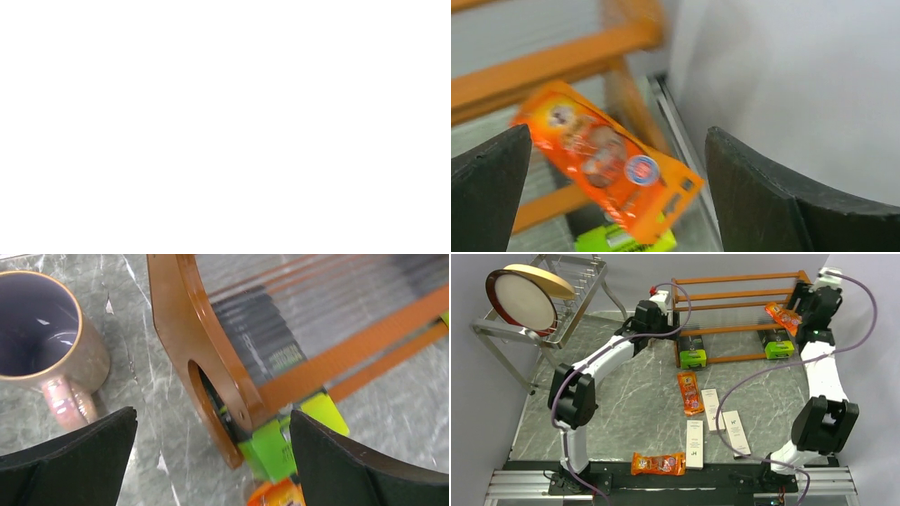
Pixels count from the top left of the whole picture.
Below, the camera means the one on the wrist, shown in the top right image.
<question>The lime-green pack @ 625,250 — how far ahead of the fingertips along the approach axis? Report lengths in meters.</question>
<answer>0.024 meters</answer>
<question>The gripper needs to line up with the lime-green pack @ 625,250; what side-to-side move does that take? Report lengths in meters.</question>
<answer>0.003 meters right</answer>
